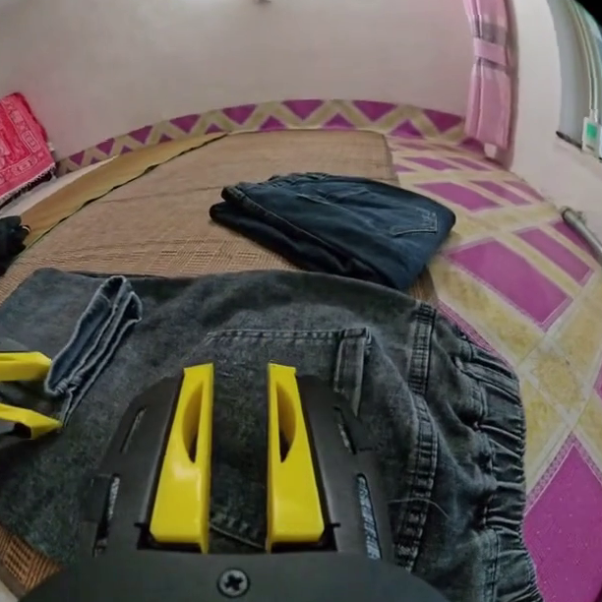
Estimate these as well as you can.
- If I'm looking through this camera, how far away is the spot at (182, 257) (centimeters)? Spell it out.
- forty-three centimetres
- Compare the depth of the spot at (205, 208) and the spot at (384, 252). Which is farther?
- the spot at (205, 208)
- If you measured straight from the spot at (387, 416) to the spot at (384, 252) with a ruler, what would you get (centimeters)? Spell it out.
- twenty-three centimetres
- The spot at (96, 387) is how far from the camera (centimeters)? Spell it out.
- twenty-three centimetres
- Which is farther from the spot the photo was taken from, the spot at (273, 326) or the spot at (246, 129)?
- the spot at (246, 129)
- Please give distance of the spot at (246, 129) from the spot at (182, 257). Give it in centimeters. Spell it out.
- one hundred seventy-nine centimetres
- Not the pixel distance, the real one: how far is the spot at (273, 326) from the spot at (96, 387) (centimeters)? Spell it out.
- twenty centimetres
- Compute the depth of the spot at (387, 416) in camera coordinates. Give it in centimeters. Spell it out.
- seventeen centimetres
